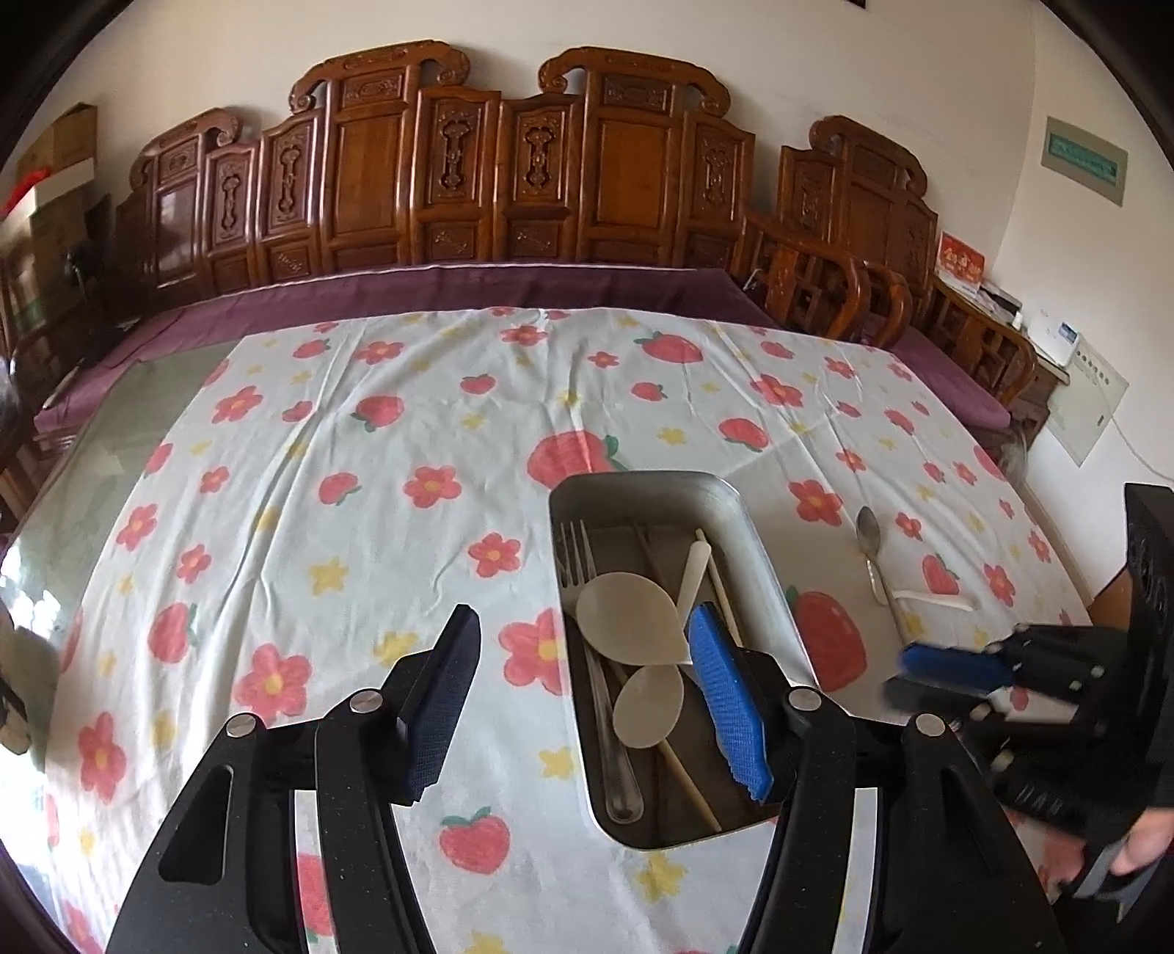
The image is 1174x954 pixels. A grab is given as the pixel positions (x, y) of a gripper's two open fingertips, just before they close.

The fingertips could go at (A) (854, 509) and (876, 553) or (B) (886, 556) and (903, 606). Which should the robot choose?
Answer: A

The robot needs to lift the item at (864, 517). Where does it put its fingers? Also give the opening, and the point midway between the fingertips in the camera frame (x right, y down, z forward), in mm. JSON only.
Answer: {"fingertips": [[843, 514], [885, 550]], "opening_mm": 51, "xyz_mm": [241, 28, 337]}

